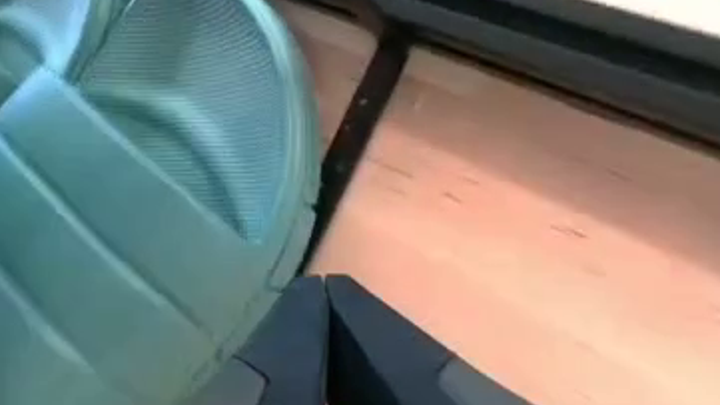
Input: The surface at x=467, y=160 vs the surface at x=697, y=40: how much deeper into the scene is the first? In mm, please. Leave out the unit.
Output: 32
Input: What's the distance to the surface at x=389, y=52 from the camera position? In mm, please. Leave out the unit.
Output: 194
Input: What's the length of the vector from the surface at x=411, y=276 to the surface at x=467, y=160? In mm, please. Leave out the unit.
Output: 35
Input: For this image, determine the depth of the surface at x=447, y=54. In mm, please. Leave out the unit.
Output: 188
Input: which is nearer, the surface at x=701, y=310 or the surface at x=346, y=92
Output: surface at x=701, y=310
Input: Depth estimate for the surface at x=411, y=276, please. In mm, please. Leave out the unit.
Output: 180
